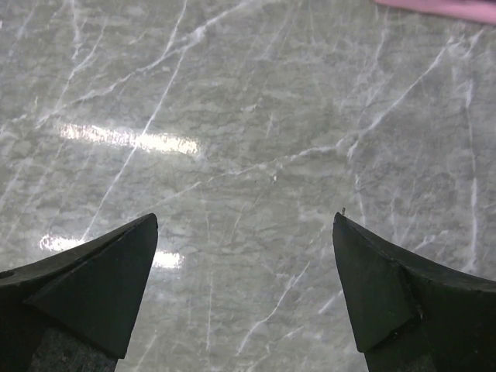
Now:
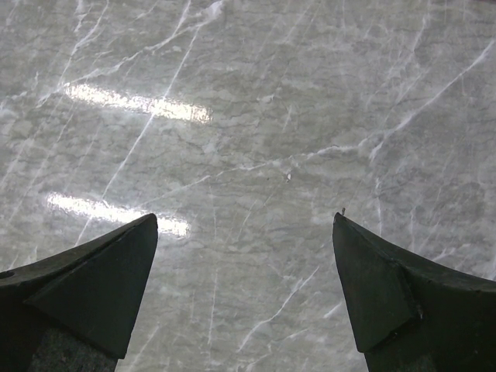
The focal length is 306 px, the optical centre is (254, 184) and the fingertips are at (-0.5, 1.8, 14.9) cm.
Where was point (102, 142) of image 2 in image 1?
[98, 157]
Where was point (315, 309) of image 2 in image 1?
[310, 305]
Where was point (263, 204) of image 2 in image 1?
[252, 205]
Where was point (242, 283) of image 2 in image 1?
[237, 284]
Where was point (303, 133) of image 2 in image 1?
[285, 137]
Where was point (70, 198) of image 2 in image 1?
[68, 211]
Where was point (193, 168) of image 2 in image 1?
[185, 176]
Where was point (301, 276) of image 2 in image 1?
[293, 273]
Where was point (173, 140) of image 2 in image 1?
[165, 151]
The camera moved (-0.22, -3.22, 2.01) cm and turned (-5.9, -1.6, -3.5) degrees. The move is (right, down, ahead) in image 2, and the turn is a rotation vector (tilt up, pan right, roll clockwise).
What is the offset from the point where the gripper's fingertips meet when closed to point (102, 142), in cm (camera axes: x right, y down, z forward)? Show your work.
In image 1: (98, 157)
Lens distortion: small
Corrected for the turn = (98, 157) rotated by (5.9, 1.6, 3.5) degrees = (109, 116)
Parallax in y = 116 - 142 = -26 px
Pixels from centre = 116 - 184 = -68 px
Depth = (focal length · move down - pixels from centre · move ahead) / parallax = (306 · (-3.22) - (-68) · 2.01) / (-26) = (-985.32 - (-136.68)) / (-26) = -848.64 / (-26) = 32.6 cm
Right of the camera = (x - centre x) · depth / focal length = (102 - 254) · 32.6 / 306 = -16.2 cm
Down from the camera = (y - centre y) · depth / focal length = (142 - 184) · 32.6 / 306 = -4.5 cm
Offset = (right, down, depth) - fingertips = (-16.2, -4.5, 32.6) - (-0.5, 1.8, 14.9) = (-15.7, -6.3, 17.7) cm
Is that point where the fingertips would close? no
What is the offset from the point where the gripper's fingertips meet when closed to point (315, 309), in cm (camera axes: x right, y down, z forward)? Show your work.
In image 1: (310, 305)
Lens distortion: small
Corrected for the turn = (310, 305) rotated by (5.9, 1.6, 3.5) degrees = (310, 274)
Parallax in y = 274 - 309 = -35 px
Pixels from centre = 274 - 184 = 90 px
Depth = (focal length · move down - pixels from centre · move ahead) / parallax = (306 · (-3.22) - 90 · 2.01) / (-35) = (-985.32 - 180.9) / (-35) = -1166.22 / (-35) = 33.3 cm
Right of the camera ≈ 6.8 cm
Down from the camera ≈ 13.8 cm
Offset = (right, down, depth) - fingertips = (6.8, 13.8, 33.3) - (-0.5, 1.8, 14.9) = (7.3, 12.0, 18.4) cm
Is that point where the fingertips would close? no
